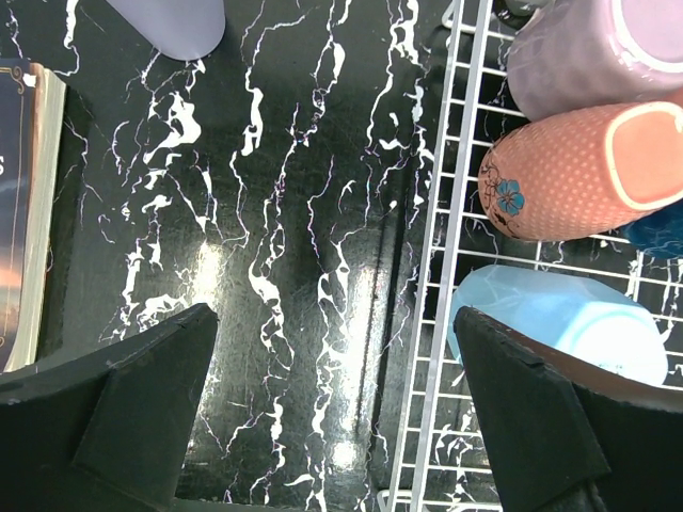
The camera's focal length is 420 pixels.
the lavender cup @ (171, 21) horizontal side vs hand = left
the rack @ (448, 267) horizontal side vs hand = right
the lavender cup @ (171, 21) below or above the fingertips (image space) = above
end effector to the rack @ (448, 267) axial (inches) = 2.6
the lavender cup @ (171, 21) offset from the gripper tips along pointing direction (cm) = 18.7
